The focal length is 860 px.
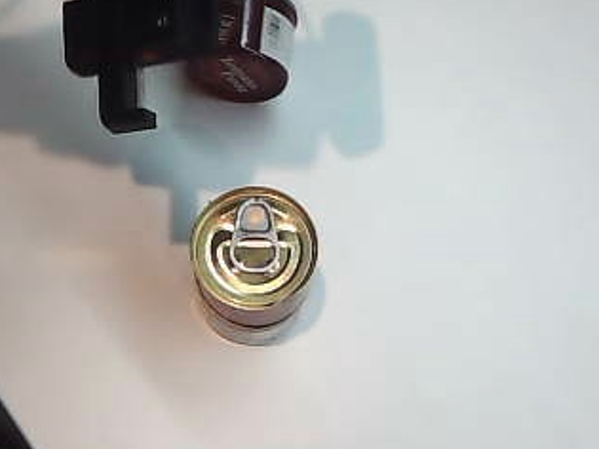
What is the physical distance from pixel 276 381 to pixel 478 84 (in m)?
0.196

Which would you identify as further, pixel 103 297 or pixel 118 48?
pixel 103 297

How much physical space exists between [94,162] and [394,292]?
6.58 inches

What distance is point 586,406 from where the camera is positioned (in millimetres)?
424

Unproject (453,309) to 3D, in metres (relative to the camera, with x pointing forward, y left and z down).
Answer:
(0.434, -0.077, 0.042)

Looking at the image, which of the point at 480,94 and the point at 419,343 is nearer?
the point at 419,343

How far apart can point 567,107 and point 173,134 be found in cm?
21.1

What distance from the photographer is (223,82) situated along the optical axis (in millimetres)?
440

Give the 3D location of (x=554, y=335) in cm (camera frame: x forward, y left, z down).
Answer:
(43.5, -12.6, 5.5)

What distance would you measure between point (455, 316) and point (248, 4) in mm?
180

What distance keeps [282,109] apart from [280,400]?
15.4cm

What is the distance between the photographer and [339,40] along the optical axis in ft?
1.574

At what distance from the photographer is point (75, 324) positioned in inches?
16.28

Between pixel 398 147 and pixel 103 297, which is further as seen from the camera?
pixel 398 147

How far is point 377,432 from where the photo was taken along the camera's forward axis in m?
0.410

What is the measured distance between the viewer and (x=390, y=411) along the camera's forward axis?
41.4cm

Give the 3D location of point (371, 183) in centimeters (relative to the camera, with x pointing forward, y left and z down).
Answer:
(45.3, -3.7, -2.1)

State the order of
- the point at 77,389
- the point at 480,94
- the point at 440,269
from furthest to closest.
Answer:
the point at 480,94
the point at 440,269
the point at 77,389

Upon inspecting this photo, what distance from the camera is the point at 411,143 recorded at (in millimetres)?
463

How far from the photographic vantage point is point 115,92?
30.3 centimetres

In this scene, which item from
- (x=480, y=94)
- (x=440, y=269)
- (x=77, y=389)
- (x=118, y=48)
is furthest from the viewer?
(x=480, y=94)

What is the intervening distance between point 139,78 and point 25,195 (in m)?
0.152

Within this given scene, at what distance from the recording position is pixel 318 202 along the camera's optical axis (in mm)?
447
